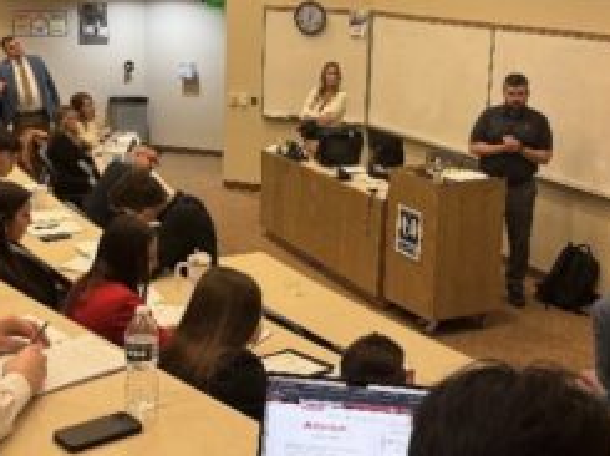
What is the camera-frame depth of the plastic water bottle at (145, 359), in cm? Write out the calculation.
Edges: (145, 304), (145, 428)
Actual size across the line of sight: about 30.2 cm
Size in the image = 428 - 304 = 124 px
Focal length: about 1040 px
Depth = focal length * actual size / size in the image = 1040 * 30.2 / 124 = 253.3 cm
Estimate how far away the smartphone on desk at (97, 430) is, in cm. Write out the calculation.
Edges: (56, 444), (139, 419)
Actual size across the line of sight: about 19.3 cm
Size in the image = sqrt((139 - 56)^2 + (444 - 419)^2) = 87 px
Depth = focal length * actual size / size in the image = 1040 * 19.3 / 87 = 230.7 cm
